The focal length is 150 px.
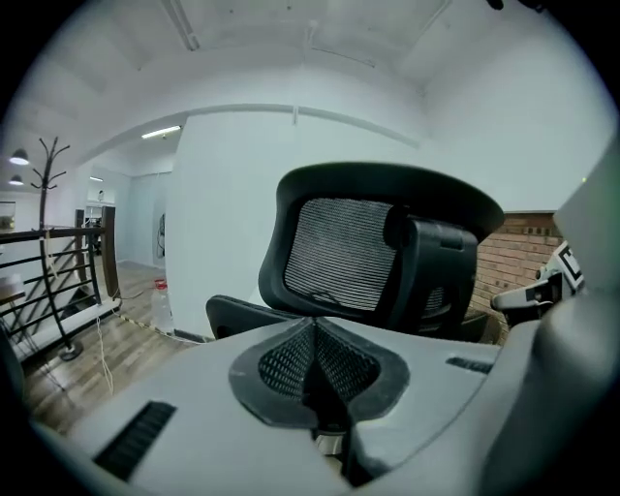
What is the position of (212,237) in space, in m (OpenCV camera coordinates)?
(-0.773, -0.068, 1.021)

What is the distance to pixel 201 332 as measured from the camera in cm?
107.5

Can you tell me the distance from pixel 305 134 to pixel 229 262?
1.203m

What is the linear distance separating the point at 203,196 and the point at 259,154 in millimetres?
547

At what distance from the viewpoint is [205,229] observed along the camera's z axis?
1.006 metres

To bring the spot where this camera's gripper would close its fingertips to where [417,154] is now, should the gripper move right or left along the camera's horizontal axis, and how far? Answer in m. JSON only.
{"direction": "right", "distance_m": 1.087}

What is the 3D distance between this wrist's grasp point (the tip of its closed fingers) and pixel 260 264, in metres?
1.065

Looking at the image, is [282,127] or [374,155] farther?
[374,155]

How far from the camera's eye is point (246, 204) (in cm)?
103.3

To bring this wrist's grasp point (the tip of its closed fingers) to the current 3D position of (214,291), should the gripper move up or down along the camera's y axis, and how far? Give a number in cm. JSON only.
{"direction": "down", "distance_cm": 31.7}

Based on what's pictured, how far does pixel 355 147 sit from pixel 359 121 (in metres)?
0.288

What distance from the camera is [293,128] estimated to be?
101.1 cm

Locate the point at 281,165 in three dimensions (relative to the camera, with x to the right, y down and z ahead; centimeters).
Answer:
(-23.2, -62.9, 103.6)

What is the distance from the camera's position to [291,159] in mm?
1040

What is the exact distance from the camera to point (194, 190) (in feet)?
3.145

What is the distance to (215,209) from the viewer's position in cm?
100.3

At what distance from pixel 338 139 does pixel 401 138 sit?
0.693 m

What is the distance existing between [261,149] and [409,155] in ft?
4.571

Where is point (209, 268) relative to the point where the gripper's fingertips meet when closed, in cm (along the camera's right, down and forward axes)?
(-82.8, 12.7, 92.9)

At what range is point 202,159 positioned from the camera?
939 mm

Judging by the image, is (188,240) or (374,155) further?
(374,155)

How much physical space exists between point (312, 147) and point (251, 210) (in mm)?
698

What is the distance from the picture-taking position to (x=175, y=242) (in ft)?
3.204

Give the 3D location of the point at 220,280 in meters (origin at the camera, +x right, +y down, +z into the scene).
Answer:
(-0.735, 0.275, 1.059)
